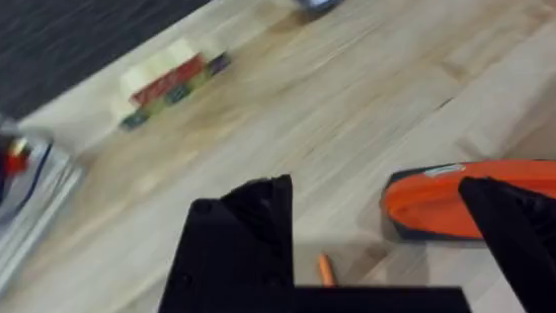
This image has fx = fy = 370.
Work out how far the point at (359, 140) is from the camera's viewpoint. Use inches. 17.5
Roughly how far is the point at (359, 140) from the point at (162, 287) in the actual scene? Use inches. 10.9
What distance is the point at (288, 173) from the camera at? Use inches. 17.2
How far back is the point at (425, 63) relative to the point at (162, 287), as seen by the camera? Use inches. 2.7
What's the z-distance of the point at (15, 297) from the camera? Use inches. 16.1
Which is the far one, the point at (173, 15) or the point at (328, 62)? point at (173, 15)
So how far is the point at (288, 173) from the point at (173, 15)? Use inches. 57.8
